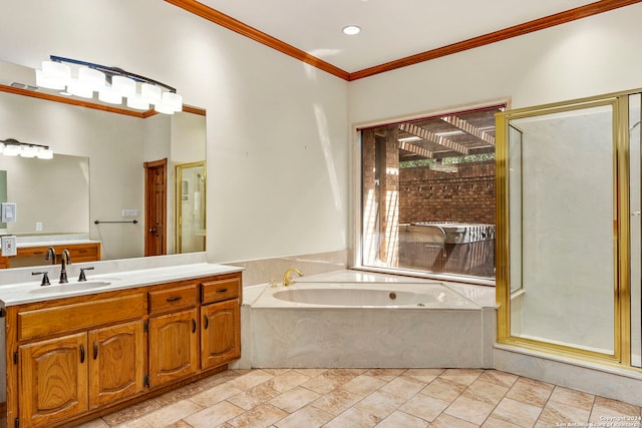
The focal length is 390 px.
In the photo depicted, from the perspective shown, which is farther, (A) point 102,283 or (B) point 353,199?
(B) point 353,199

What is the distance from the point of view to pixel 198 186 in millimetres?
3090

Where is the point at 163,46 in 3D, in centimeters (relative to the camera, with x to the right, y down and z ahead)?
(-116, -123, 288)

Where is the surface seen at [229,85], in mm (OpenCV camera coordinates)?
(-776, -1085, 3322)

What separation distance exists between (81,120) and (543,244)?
354cm

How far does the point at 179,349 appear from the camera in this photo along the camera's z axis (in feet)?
8.34

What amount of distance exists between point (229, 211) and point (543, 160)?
8.60 ft

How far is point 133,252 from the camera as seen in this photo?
278 cm

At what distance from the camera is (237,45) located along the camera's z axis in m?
3.38

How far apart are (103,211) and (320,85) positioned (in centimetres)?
251

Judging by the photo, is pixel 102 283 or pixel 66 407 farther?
pixel 102 283

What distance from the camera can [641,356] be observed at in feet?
8.14

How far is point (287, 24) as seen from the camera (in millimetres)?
3350

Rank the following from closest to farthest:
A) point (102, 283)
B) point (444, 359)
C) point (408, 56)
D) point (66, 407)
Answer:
point (66, 407) → point (102, 283) → point (444, 359) → point (408, 56)

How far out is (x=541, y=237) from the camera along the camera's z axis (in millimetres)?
3203

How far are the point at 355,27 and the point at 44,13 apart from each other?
2.25 meters

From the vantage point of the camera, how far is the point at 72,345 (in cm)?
205

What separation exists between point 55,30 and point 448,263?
3.71m

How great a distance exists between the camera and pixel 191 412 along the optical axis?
91.0 inches

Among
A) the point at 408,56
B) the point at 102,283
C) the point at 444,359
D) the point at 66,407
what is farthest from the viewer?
the point at 408,56

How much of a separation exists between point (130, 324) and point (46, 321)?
434 mm

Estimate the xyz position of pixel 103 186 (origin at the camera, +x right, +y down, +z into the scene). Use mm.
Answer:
(-1483, -185, 2684)
